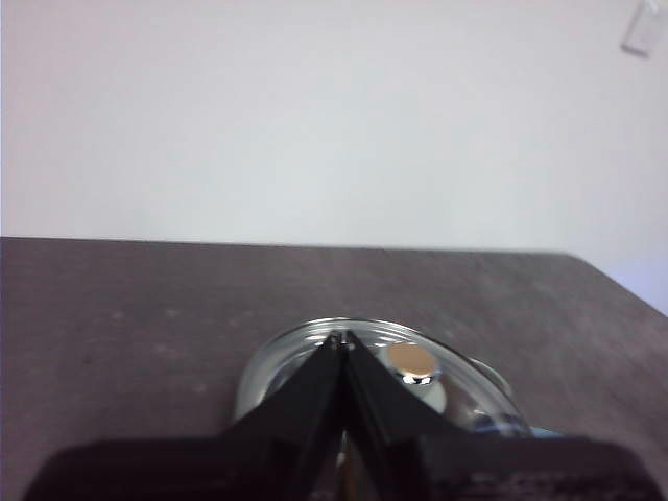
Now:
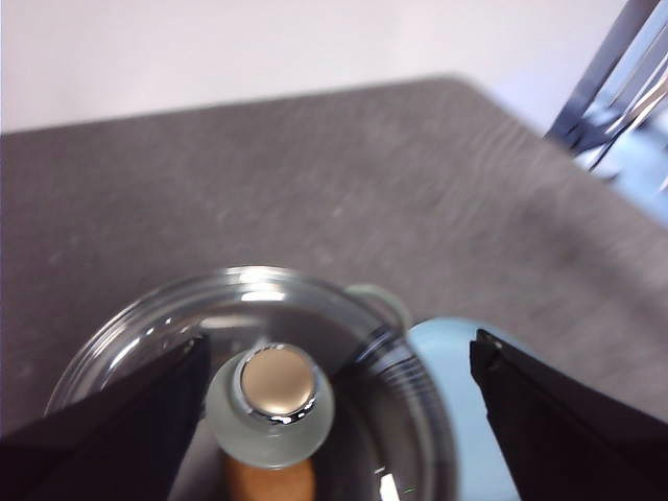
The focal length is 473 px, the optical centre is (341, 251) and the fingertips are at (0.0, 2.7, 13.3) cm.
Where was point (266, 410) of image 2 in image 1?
[402, 374]
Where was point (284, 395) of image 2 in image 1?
[415, 368]
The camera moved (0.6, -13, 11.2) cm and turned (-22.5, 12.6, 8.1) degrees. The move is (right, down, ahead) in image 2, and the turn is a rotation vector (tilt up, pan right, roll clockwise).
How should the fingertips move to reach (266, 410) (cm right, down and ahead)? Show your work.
Same point in image 1: (402, 374)
Lens distortion: small
Corrected for the turn = (402, 374) rotated by (22.5, -12.6, -8.1) degrees = (300, 183)
Parallax in y = 183 − 410 = -227 px
Pixels from centre = 183 − 251 = -68 px
Depth = (focal length × move down − pixels from centre × move ahead) / parallax = (473 × (-13) − (-68) × 11.2) / (-227) = (-6149 − (-761.6)) / (-227) = -5387.4 / (-227) = 23.7 cm
Right of the camera = (x − centre x) × depth / focal length = (266 − 341) × 23.7 / 473 = -3.8 cm
Down from the camera = (y − centre y) × depth / focal length = (410 − 251) × 23.7 / 473 = 8.0 cm
Offset = (right, down, depth) − fingertips = (-3.8, 8.0, 23.7) − (0.0, 2.7, 13.3) = (-3.8, 5.3, 10.4) cm
Between the fingers? no
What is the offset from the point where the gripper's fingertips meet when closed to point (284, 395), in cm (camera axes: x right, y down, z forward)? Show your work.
Same point in image 1: (415, 368)
Lens distortion: small
Corrected for the turn = (415, 368) rotated by (22.5, -12.6, -8.1) degrees = (311, 175)
Parallax in y = 175 − 395 = -220 px
Pixels from centre = 175 − 251 = -76 px
Depth = (focal length × move down − pixels from centre × move ahead) / parallax = (473 × (-13) − (-76) × 11.2) / (-220) = (-6149 − (-851.2)) / (-220) = -5297.8 / (-220) = 24.1 cm
Right of the camera = (x − centre x) × depth / focal length = (284 − 341) × 24.1 / 473 = -2.9 cm
Down from the camera = (y − centre y) × depth / focal length = (395 − 251) × 24.1 / 473 = 7.3 cm
Offset = (right, down, depth) − fingertips = (-2.9, 7.3, 24.1) − (0.0, 2.7, 13.3) = (-2.9, 4.6, 10.8) cm
Between the fingers? no
